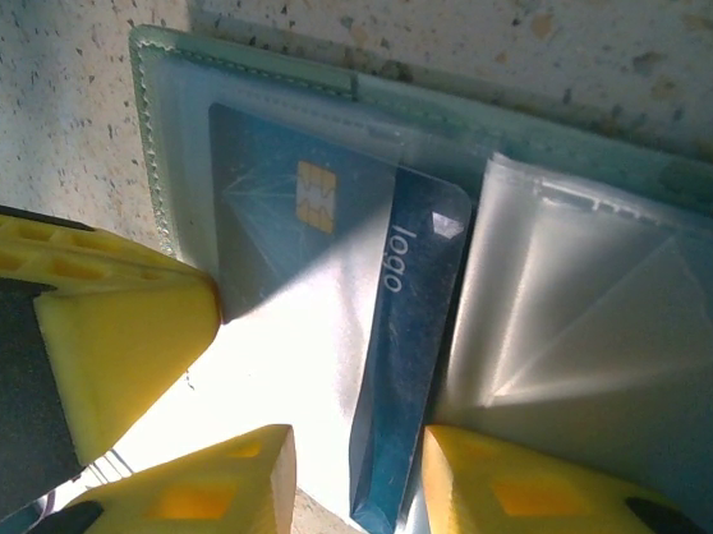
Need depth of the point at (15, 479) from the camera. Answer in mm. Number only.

87

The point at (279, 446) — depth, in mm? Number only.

79

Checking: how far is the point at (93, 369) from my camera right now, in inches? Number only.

3.5

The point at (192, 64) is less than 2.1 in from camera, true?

no

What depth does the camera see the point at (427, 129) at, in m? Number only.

0.069

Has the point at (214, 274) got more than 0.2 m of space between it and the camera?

no

